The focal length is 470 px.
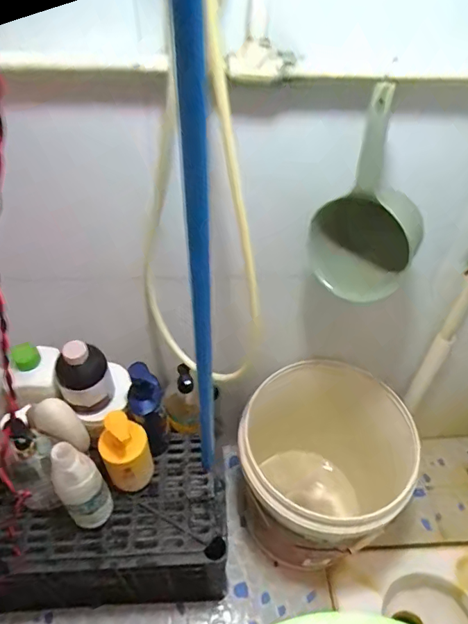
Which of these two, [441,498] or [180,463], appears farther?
[441,498]

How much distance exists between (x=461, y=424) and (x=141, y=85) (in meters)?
1.047

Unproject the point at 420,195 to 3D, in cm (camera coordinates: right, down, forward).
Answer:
(25.8, -16.1, 64.9)

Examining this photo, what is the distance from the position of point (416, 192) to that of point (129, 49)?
1.335ft

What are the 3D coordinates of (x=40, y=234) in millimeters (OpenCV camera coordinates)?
(-245, -98, 593)

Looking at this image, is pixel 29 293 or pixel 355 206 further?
pixel 29 293

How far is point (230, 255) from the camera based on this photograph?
0.741m

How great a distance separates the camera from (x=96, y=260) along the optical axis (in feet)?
2.303

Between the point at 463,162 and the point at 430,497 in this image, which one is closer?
the point at 463,162

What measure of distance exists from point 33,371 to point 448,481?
956 millimetres

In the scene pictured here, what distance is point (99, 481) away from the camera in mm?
715

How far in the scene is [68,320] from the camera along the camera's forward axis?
871mm

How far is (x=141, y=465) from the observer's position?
753 millimetres

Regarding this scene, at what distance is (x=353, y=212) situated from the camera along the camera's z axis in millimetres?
564

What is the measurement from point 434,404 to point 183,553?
599 millimetres

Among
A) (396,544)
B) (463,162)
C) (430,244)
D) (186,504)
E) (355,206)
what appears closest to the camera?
(355,206)

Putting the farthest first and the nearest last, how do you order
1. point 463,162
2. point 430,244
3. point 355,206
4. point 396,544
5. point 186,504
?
point 396,544
point 186,504
point 430,244
point 463,162
point 355,206

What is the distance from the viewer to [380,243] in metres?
0.582

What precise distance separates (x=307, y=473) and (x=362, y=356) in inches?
13.14

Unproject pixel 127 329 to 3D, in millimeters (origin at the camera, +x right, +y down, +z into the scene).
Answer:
(-212, 34, 933)

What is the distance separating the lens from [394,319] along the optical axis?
85.6 centimetres

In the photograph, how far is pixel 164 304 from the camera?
90.1 cm
